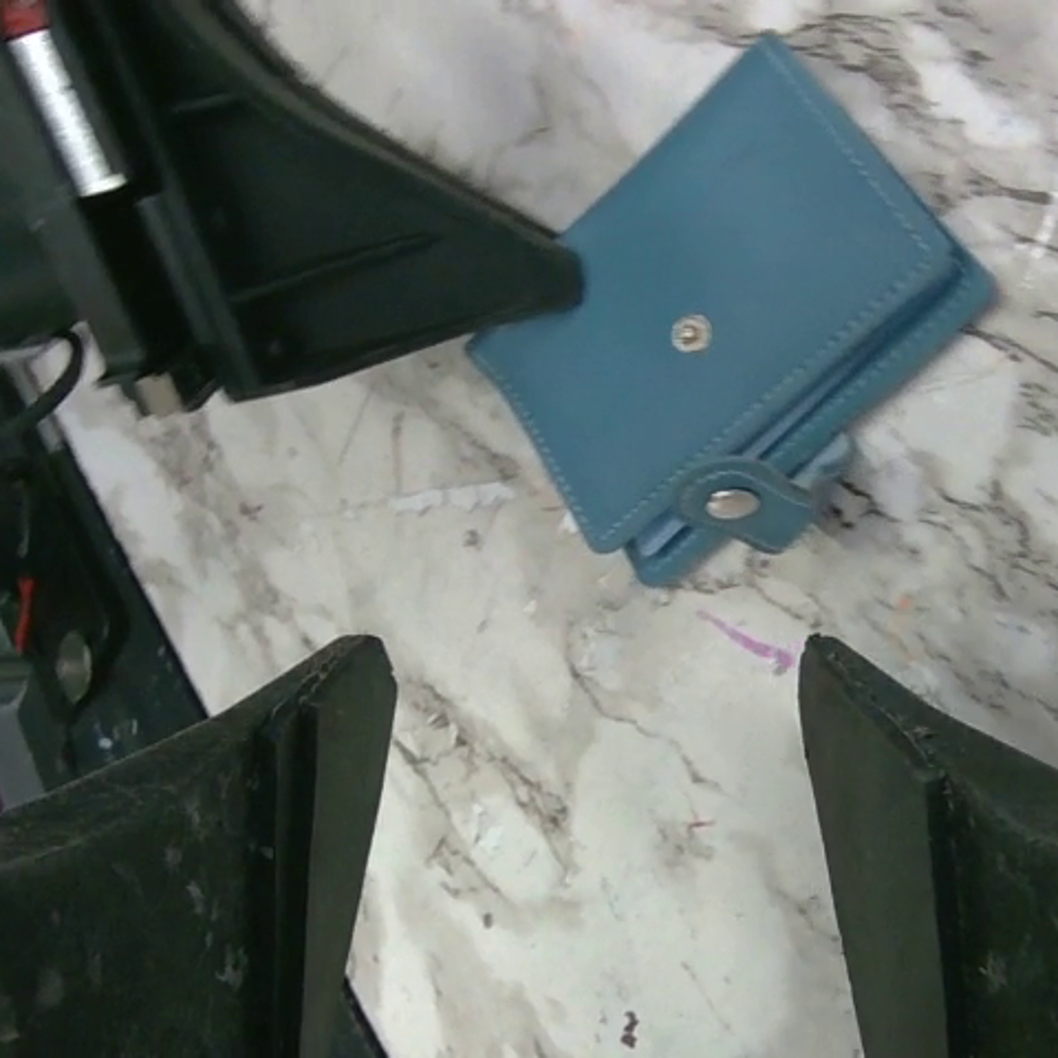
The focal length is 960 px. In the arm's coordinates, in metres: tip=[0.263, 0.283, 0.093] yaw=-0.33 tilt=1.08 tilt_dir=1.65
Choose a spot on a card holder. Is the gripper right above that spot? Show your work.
Card holder: pixel (785, 285)
Spot straight below the gripper: (818, 638)
Error right in the image ≈ 0.004 m
Error up in the image ≈ 0.074 m
Image right, in the arm's axes = (cos(yaw), sin(yaw)) = (cos(-0.33), sin(-0.33)) = (0.946, -0.324)
Image up, in the arm's axes = (-sin(yaw), cos(yaw)) = (0.324, 0.946)
Move = error right × image right + error up × image up = 0.004 × (0.946, -0.324) + 0.074 × (0.324, 0.946) = (0.028, 0.069) m
Target = tip + move = (0.263, 0.283) + (0.028, 0.069) = (0.291, 0.352) m
Distance to move = √(0.028² + 0.069²) = 0.074 m
Lined up (within 0.02 m)? 0.074 ≥ 0.02, so no
